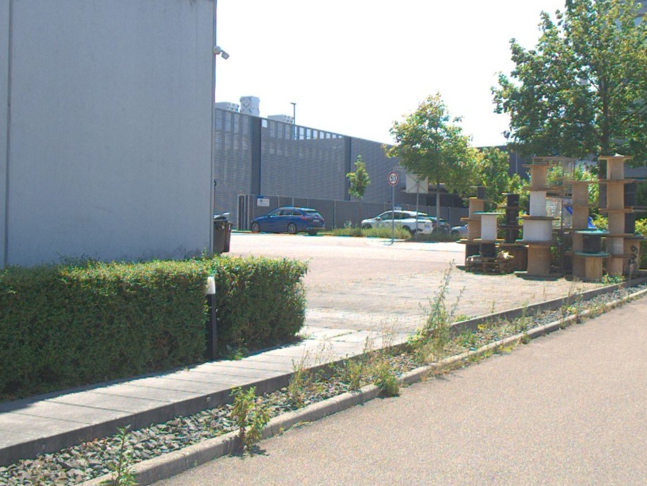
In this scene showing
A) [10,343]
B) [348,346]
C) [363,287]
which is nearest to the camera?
[10,343]

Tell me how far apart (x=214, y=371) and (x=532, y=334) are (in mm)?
5359

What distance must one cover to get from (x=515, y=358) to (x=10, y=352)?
19.8ft

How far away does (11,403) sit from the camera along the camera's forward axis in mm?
6456

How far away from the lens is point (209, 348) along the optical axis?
27.7 feet

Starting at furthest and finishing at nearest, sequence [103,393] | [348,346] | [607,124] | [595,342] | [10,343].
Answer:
[607,124] > [595,342] > [348,346] > [103,393] > [10,343]

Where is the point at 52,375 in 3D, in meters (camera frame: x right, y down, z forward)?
(-2.03, 0.94, 6.99)

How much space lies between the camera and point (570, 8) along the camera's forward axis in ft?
117

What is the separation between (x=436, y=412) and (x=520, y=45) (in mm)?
29902

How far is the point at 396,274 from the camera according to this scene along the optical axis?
21437mm

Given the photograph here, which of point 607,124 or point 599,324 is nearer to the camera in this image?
point 599,324

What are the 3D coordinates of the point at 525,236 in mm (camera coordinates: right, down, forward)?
(5019, -154, 23016)

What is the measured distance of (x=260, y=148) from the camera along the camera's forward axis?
77.9 metres

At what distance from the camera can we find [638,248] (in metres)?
24.3

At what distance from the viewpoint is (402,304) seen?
1456cm

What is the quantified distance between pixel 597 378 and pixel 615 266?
13.9 meters

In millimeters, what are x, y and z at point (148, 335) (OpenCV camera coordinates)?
(-1445, 726, 7683)

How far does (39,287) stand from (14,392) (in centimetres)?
75

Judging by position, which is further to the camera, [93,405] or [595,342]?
[595,342]

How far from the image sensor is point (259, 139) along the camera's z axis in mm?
77889

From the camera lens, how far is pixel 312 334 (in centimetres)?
1021

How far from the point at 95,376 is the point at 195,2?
464 cm

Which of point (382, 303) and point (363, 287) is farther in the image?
point (363, 287)
